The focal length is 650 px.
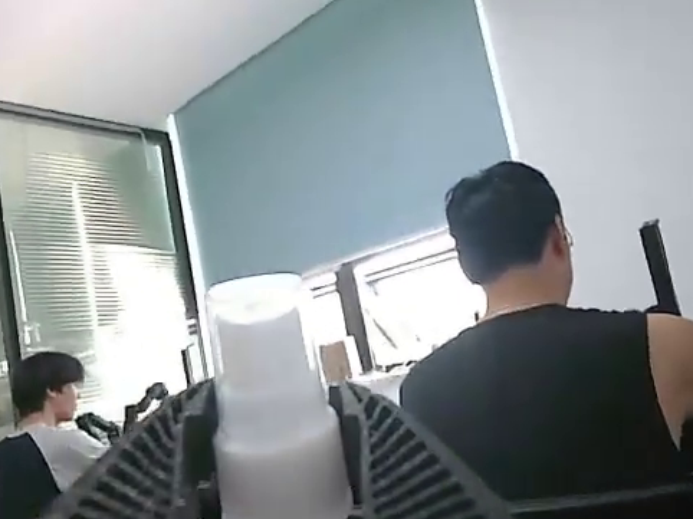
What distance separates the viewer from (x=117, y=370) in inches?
120.29

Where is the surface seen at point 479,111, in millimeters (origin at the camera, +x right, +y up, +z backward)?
(463, 516, -2329)

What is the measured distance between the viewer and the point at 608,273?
6.767 feet

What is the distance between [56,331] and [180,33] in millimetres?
1431

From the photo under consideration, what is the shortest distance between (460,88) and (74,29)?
155.0 centimetres

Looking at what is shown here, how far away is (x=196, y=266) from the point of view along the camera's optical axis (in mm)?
3309

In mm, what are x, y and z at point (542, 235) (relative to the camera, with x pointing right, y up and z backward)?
(268, 33, -910)

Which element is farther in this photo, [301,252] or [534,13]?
[301,252]

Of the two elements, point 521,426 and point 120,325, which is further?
point 120,325

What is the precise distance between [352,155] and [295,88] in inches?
17.65

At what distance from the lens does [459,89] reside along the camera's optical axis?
93.52 inches

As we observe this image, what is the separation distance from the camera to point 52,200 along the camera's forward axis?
3.061 meters

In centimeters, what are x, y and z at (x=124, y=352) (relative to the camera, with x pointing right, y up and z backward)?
(-107.4, -45.2, -310.3)

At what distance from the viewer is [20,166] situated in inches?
118.09

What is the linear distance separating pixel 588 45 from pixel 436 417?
162.4cm

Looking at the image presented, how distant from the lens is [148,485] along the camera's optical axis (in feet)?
0.318

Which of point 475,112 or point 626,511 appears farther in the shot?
point 475,112

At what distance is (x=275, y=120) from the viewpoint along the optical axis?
294.5cm

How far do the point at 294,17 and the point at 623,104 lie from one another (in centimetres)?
142.2

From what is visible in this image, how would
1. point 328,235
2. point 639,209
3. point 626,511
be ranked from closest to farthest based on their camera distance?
point 626,511, point 639,209, point 328,235

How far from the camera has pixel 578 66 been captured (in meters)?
2.110

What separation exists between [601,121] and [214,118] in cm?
184.0

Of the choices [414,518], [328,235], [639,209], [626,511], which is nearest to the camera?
[414,518]
